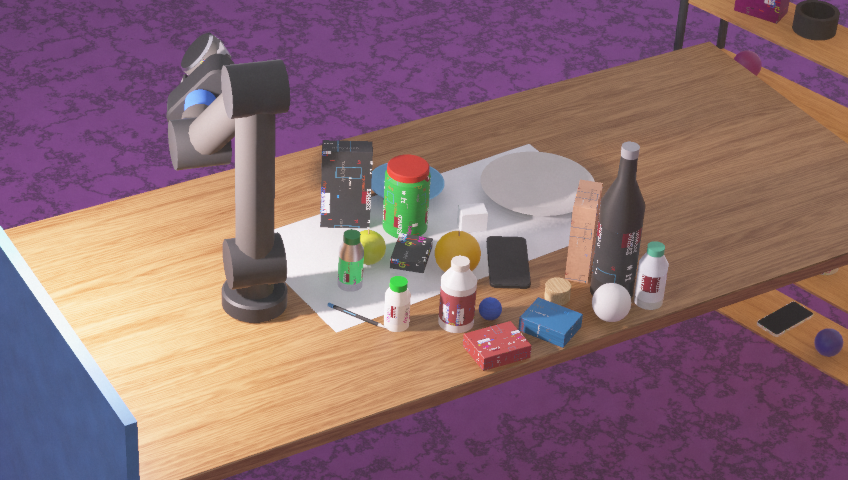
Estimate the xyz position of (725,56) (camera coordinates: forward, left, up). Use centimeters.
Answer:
(416.1, -63.5, 38.6)

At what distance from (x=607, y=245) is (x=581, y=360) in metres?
1.242

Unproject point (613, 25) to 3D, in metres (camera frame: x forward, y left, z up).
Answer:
(5.892, -0.565, 0.639)

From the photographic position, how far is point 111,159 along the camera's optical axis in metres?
5.162

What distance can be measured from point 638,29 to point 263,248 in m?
2.833

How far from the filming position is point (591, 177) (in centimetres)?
372.4

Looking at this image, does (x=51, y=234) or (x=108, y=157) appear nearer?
(x=51, y=234)

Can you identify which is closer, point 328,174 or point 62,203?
point 328,174

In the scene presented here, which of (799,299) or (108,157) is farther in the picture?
(108,157)

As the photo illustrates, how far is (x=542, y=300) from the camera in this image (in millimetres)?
3380

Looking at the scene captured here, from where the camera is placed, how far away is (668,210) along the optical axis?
3677 millimetres

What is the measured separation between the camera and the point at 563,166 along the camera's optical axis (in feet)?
12.331

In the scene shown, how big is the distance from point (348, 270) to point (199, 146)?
1.111 feet

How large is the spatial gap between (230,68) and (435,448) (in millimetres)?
1444

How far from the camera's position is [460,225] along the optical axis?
357.9cm

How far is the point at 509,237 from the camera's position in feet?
11.691

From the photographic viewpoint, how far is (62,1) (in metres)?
5.836

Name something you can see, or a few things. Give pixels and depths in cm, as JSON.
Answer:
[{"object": "box", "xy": [497, 345], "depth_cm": 327.5}, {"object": "pen", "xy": [355, 315], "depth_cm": 335.6}]
